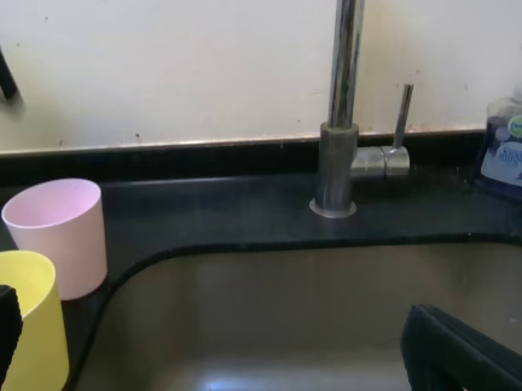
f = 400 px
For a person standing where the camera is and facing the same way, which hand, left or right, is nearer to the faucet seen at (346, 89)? right
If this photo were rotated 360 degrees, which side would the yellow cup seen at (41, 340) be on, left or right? left
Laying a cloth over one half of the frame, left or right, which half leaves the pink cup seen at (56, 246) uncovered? right
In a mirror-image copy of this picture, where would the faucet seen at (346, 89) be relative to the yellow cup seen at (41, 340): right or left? left
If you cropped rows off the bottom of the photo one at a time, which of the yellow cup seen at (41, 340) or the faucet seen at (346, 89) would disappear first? the yellow cup
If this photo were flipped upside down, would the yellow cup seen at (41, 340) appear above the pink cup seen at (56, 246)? yes
